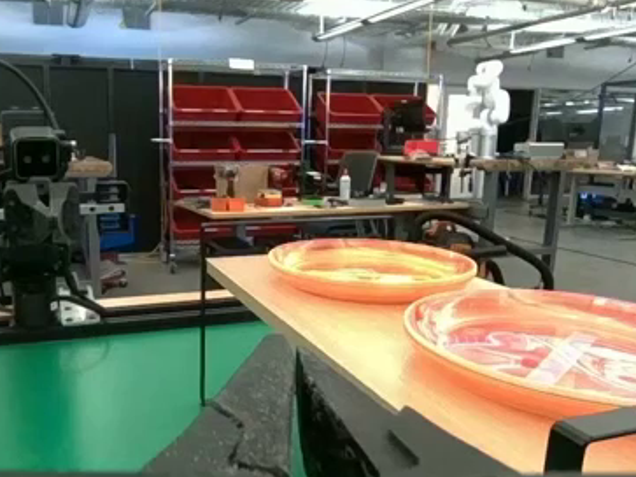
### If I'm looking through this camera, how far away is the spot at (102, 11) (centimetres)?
492.1 centimetres

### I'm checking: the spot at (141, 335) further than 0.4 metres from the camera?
Yes

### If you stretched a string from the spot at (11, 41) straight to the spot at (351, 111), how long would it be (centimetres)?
307.2 centimetres

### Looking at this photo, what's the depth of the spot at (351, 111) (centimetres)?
431.3 centimetres

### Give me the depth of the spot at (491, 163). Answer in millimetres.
3581 millimetres

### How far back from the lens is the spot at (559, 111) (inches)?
226.1 inches

